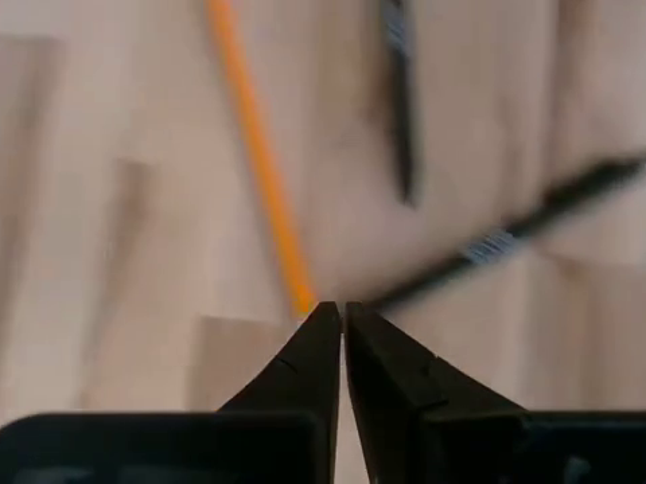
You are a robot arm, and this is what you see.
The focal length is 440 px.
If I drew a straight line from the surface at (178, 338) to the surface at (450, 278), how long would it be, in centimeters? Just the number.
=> 11.3
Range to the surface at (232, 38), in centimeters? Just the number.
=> 18.9
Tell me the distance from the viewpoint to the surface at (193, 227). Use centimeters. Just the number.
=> 18.5
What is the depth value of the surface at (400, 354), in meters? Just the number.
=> 0.076
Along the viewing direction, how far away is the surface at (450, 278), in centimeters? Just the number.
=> 17.0
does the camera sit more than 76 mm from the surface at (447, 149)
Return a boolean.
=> true
